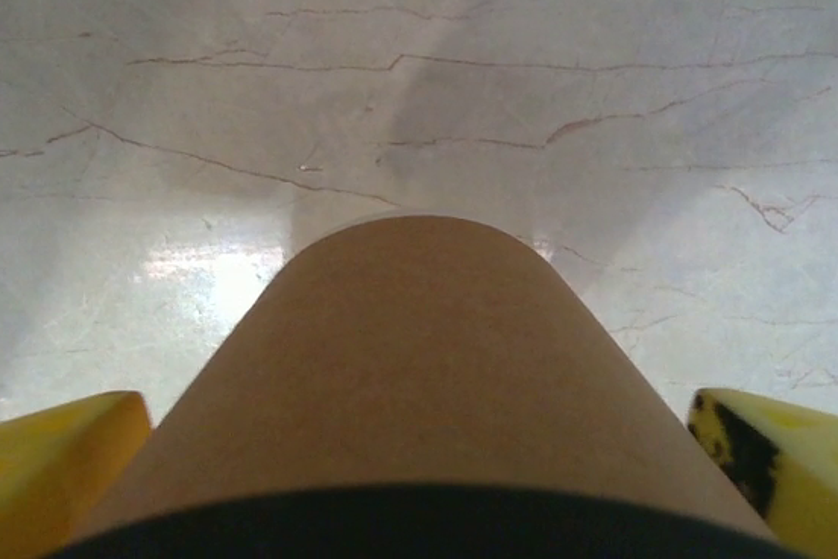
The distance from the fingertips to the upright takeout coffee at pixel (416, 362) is 3.0 centimetres.
